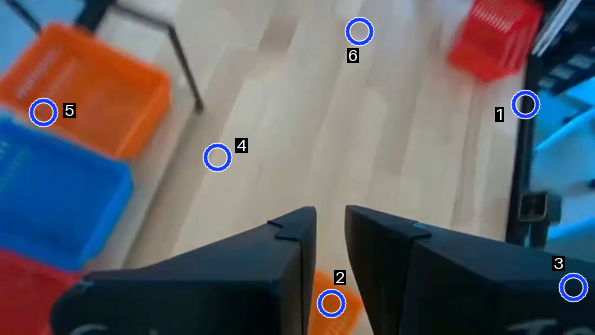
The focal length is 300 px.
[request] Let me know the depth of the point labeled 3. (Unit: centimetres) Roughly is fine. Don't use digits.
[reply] four centimetres
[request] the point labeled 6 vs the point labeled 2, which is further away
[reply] the point labeled 6
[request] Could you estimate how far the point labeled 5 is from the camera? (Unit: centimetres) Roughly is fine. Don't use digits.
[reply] thirty-six centimetres
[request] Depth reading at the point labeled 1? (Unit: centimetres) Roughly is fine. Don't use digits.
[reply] fifty-six centimetres
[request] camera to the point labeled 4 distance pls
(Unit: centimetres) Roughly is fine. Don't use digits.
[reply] forty-five centimetres
